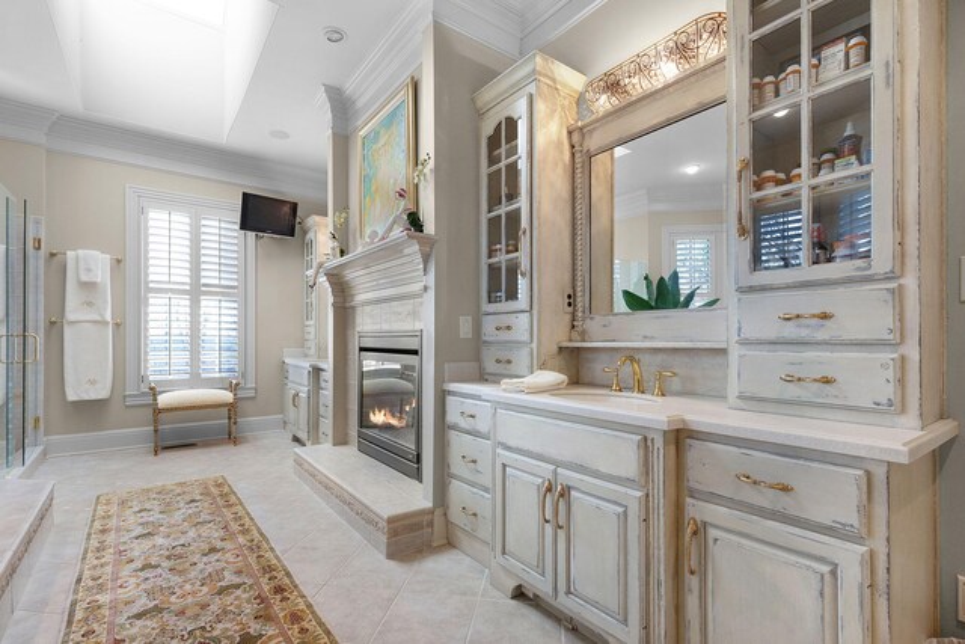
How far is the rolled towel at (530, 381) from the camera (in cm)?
205.9
